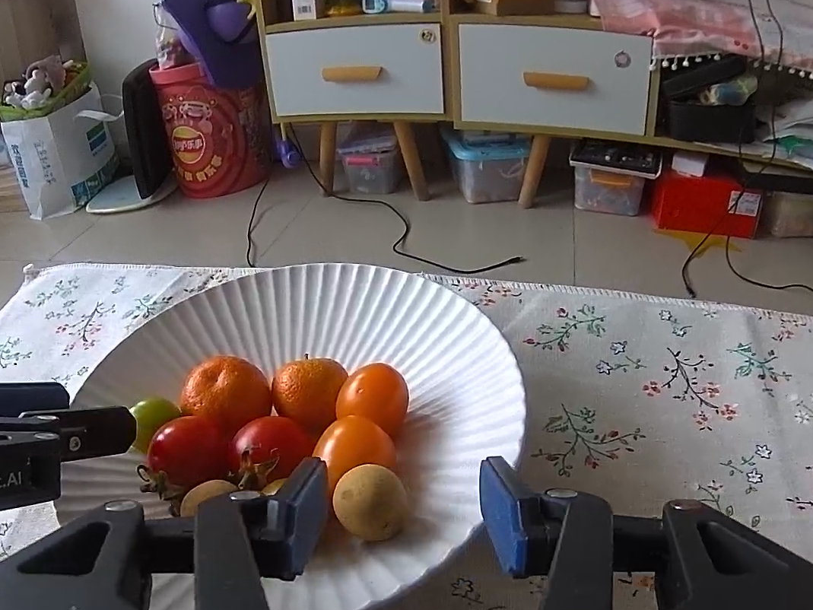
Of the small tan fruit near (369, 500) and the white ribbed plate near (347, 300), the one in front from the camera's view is the small tan fruit.
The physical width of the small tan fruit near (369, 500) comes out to 2.5 cm.
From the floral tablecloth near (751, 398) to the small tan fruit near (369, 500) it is 21.7 cm.
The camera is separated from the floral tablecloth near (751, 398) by 26.4 cm.
